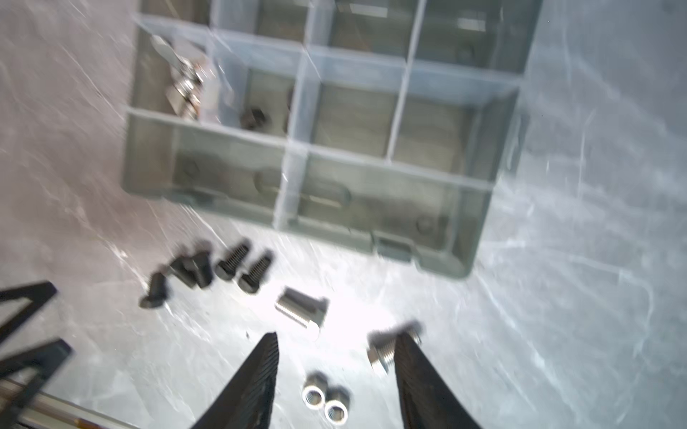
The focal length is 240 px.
Prompt: Find the gripper displacement, left-right and up-down in the camera view, that aligns it with the silver nut @ (316, 385). Roughly is fine.
Response: 2 cm to the left and 17 cm down, then it's aligned.

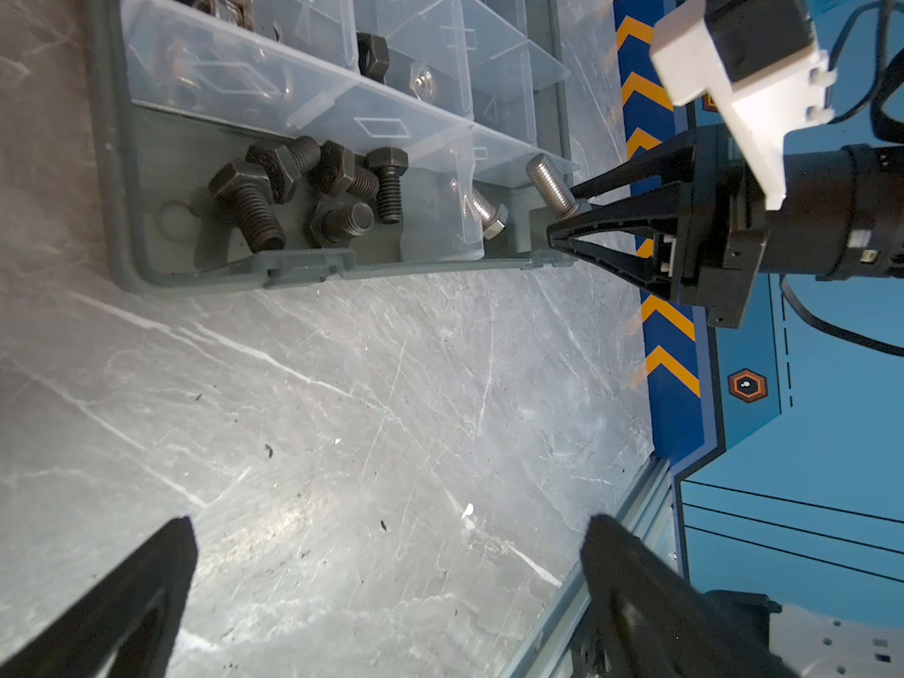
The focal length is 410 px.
Prompt: Find the gripper displacement, left-right and up-down in the camera view, that aligns it with the black nut @ (267, 153). Roughly is fine.
Response: 5 cm to the left and 7 cm up, then it's aligned.

